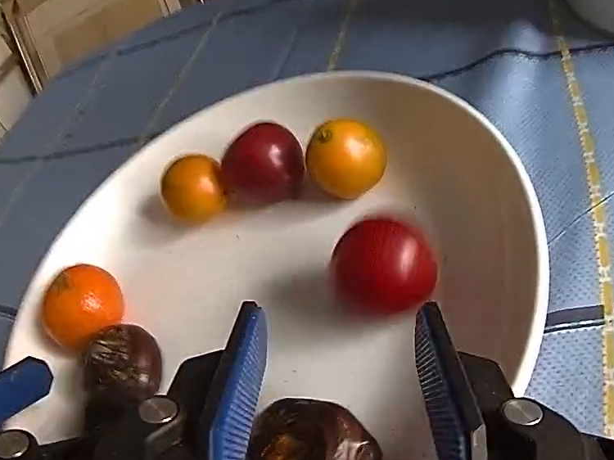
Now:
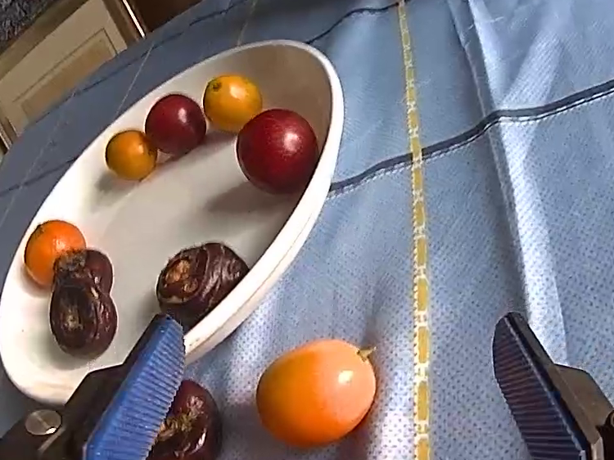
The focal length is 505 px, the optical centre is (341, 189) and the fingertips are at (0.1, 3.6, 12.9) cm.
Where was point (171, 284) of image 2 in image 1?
out of view
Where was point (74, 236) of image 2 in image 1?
[113, 299]
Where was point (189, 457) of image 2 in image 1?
out of view
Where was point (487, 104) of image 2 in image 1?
out of view
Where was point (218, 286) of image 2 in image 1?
out of view
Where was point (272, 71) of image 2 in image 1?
[403, 121]
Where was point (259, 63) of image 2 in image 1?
[386, 105]
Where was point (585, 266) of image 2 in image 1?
out of view
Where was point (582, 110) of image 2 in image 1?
out of view
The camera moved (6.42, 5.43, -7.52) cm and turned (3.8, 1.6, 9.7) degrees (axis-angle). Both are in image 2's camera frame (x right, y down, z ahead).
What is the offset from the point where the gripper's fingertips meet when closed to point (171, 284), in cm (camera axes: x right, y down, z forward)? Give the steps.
In image 1: out of view, so can't triangulate
Depth ≈ 20.5 cm
Right of the camera ≈ -7.3 cm
Down from the camera ≈ 4.1 cm
From the fingertips = (right, down, depth) − fingertips = (-7.3, 4.1, 20.5) − (0.1, 3.6, 12.9) = (-7.4, 0.5, 7.6) cm
If I closed now, would that point be between the fingertips? no
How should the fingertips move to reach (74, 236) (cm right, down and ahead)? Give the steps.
In image 1: (113, 299)
Lens distortion: significant, but it mostly cancels in the depth
With the camera's turn undone = (113, 299) rotated by (-3.8, -1.6, -9.7) degrees = (117, 376)
Parallax in y = 376 − 236 = 140 px
Pixels from centre = 376 − 189 = 187 px
Depth = (focal length × move down − pixels from centre × move ahead) / parallax = (505 × 5.43 − 187 × (-7.52)) / 140 = (2742.15 − (-1406.24)) / 140 = 4148.39 / 140 = 29.6 cm
Right of the camera ≈ -17.4 cm
Down from the camera ≈ 3.1 cm
From the fingertips = (right, down, depth) − fingertips = (-17.4, 3.1, 29.6) − (0.1, 3.6, 12.9) = (-17.5, -0.5, 16.7) cm
If I closed now, would that point be between the fingertips? no
